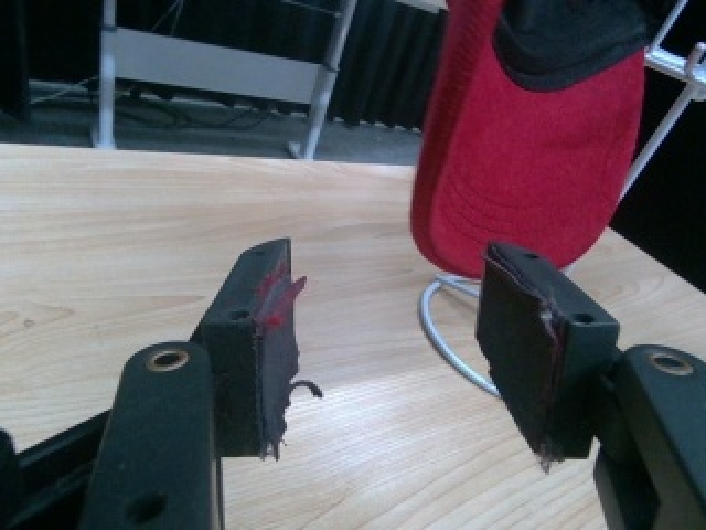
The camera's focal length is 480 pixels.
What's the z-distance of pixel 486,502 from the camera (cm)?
24.2 centimeters

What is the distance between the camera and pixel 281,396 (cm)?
8.8 centimeters

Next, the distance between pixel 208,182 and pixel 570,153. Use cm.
30.0 centimeters

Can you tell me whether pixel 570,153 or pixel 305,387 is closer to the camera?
pixel 570,153

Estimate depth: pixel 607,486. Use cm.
7.0 centimeters

